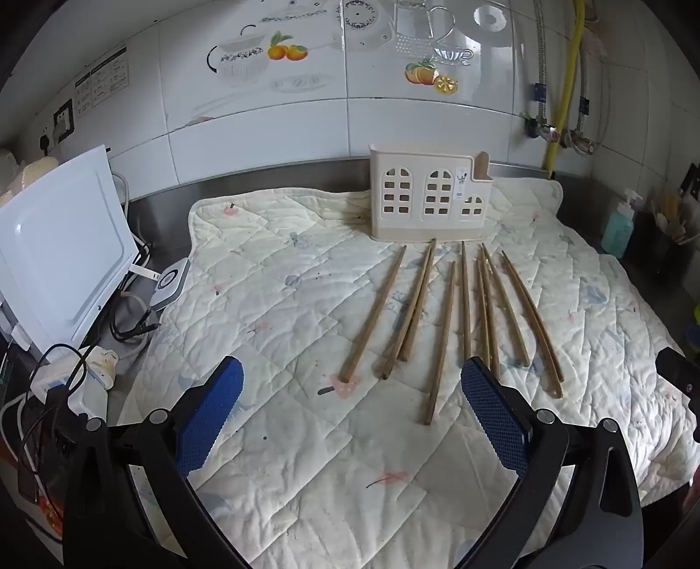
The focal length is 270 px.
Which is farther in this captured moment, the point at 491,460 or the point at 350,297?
the point at 350,297

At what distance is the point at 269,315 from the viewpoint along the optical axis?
0.293 meters

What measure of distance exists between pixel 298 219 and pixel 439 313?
28.9 centimetres

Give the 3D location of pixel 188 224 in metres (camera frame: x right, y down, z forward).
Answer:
(-0.303, -0.109, 0.427)

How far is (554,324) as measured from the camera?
25.7 centimetres

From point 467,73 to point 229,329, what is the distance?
0.555 metres

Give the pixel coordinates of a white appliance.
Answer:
[57, 245]

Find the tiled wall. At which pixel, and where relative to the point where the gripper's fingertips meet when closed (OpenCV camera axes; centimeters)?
[263,131], offset (-15.0, -29.1, 25.8)

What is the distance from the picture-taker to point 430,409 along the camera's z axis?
0.197m

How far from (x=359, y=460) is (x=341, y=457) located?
1.4 cm

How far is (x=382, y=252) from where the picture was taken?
0.396 m

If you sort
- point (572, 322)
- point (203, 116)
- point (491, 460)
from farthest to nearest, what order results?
point (203, 116) → point (572, 322) → point (491, 460)

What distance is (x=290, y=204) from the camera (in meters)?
0.437

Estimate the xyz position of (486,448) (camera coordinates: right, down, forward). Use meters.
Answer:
(0.106, 0.131, 0.164)

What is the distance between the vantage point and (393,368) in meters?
0.235

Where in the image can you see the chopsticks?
(446,325)

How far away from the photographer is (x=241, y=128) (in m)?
0.377

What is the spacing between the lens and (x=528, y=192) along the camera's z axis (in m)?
0.459

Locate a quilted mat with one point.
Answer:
(285,307)

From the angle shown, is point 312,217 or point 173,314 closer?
point 173,314

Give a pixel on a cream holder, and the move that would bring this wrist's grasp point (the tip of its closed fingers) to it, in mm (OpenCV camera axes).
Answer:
(427, 197), offset (109, -159, 237)

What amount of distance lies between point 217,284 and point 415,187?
30.9 cm
